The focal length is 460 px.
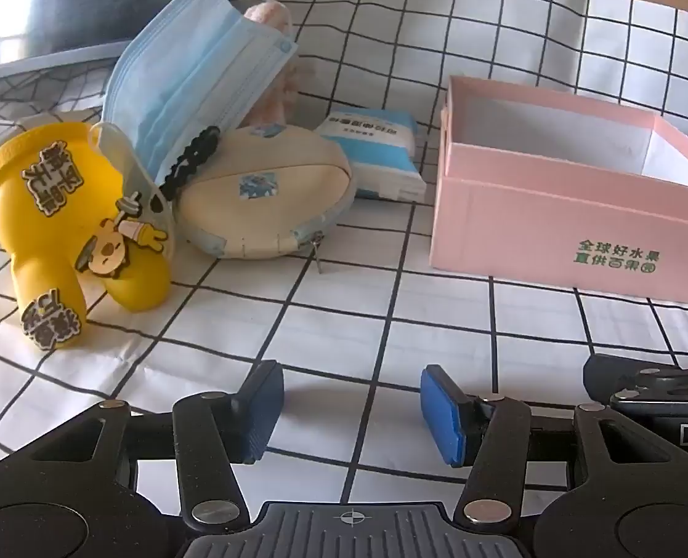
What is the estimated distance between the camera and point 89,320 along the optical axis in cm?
17.7

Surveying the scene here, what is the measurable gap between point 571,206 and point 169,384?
18.6 centimetres

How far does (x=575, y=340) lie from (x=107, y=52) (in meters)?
0.418

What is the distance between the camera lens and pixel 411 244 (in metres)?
0.238

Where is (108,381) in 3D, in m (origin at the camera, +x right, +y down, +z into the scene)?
(-0.089, 0.039, 0.155)

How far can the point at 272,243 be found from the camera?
0.665 feet

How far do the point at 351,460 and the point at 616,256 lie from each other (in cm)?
16.3

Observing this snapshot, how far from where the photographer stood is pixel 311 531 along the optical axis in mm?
59

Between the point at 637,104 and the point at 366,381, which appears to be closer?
the point at 366,381

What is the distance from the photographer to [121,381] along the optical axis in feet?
0.508

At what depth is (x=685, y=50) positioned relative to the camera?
296mm

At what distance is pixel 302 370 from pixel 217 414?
7.3cm

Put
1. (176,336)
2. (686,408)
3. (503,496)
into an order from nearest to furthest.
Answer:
(503,496) → (686,408) → (176,336)

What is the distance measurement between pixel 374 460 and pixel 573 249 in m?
0.140

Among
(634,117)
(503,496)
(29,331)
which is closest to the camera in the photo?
(503,496)

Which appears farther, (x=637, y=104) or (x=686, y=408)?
(x=637, y=104)

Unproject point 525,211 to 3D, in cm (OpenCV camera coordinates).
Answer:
(8.3, -3.1, 19.8)

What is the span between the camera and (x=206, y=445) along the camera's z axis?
7.8 cm

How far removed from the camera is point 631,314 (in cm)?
19.4

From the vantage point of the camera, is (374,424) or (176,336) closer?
(374,424)

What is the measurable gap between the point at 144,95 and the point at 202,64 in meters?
0.045

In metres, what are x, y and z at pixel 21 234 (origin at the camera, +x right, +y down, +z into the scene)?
(-0.132, -0.018, 0.154)

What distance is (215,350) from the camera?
17.2 cm
